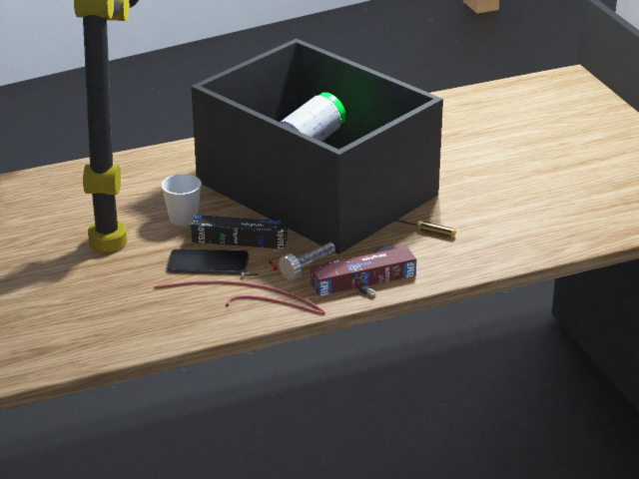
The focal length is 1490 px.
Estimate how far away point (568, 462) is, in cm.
343.7
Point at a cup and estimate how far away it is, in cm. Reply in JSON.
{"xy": [182, 198], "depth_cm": 287.6}
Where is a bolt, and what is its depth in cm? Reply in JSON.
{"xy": [295, 263], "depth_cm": 273.8}
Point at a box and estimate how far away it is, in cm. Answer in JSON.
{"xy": [362, 270], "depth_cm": 272.6}
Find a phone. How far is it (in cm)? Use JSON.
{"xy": [208, 261], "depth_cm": 280.2}
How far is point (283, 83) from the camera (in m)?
3.134
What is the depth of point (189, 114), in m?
4.867
